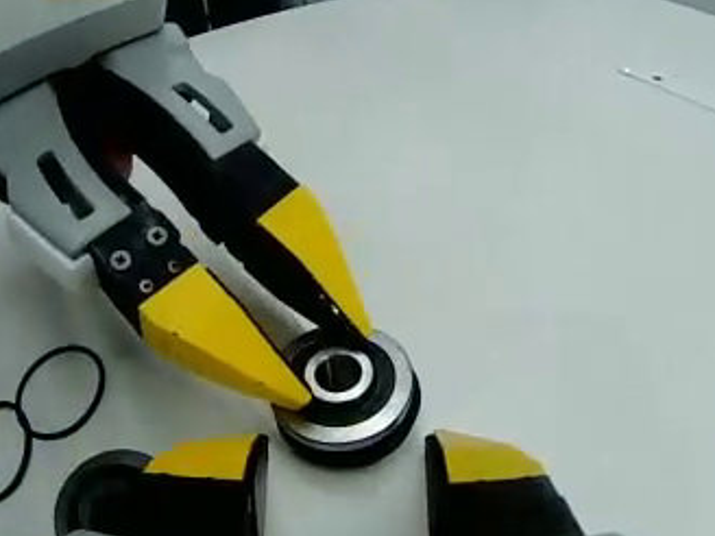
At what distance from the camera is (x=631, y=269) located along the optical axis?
171mm

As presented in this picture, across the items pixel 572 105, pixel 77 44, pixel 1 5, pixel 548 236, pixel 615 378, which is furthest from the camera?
pixel 572 105

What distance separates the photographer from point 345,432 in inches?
4.61

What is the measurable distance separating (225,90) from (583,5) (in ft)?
2.188

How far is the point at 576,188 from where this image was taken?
0.706 feet

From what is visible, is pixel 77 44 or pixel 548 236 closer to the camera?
pixel 77 44

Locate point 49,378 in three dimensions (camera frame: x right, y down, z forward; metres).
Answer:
(-0.120, 0.047, 0.150)

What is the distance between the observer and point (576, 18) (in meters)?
0.490

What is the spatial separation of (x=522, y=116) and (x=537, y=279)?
0.151 m

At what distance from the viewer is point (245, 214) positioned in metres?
0.126

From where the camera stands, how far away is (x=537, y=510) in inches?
2.83

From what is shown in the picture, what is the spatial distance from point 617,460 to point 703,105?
12.97 inches

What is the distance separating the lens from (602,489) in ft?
0.358

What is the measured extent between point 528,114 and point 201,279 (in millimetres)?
251

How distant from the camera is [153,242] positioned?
0.361 feet

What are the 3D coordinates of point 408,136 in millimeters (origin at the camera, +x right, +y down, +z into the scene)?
(31, -78, 266)

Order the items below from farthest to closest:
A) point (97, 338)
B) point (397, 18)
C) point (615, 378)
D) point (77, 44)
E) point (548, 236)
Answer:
point (397, 18) > point (548, 236) > point (97, 338) > point (615, 378) > point (77, 44)

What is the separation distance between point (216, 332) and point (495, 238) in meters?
0.129

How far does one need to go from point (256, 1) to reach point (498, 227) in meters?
2.569

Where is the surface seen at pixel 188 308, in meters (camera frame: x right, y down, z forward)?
(-0.041, 0.010, 0.107)

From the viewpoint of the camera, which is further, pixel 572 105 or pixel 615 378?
pixel 572 105

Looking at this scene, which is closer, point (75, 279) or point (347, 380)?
point (75, 279)

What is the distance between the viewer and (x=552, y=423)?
12.8 cm
